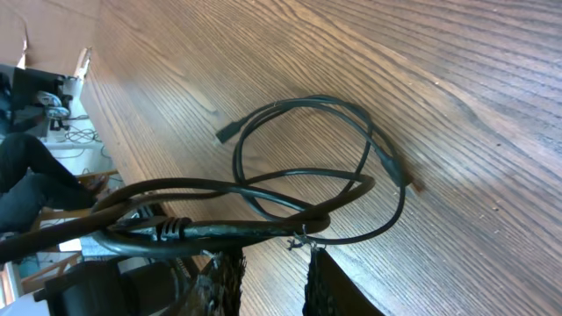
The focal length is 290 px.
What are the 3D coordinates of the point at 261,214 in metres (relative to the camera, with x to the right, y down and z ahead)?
(-0.020, 0.067, 0.330)

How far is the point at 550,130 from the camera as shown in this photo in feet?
0.59

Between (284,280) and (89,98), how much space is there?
0.63 m

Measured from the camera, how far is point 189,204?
42.0cm

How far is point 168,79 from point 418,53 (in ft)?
1.21

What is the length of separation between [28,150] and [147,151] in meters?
1.90

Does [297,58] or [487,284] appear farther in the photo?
[297,58]

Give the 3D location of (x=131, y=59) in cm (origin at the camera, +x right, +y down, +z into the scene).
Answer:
(-27.6, -18.3, 53.1)

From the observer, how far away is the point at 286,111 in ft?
1.02

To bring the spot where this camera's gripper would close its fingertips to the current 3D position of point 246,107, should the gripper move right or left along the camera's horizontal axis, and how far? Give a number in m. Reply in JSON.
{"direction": "left", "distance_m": 0.039}

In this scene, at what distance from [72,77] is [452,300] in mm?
830

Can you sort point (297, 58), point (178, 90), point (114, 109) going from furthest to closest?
1. point (114, 109)
2. point (178, 90)
3. point (297, 58)

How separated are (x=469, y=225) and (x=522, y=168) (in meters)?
0.05

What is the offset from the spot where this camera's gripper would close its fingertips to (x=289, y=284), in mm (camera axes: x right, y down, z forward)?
(12, 106, 217)

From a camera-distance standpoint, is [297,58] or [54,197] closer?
[297,58]

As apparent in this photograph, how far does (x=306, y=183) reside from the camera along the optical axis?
297mm

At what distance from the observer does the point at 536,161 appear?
0.608ft

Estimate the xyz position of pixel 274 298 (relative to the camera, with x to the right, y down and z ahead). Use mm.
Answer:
(-5, 163, 326)

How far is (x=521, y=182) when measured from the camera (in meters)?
0.19

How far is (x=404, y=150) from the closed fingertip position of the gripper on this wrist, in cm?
18.1

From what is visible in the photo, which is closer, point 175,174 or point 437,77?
point 437,77

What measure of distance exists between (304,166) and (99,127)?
0.54 m

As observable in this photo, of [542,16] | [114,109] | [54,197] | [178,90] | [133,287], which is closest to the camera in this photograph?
[542,16]

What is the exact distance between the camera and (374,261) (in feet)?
0.83

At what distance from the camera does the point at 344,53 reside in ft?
0.88

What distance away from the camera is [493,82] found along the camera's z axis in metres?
0.20

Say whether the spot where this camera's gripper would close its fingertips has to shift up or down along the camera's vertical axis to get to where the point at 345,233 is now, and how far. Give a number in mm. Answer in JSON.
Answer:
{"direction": "down", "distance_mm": 39}
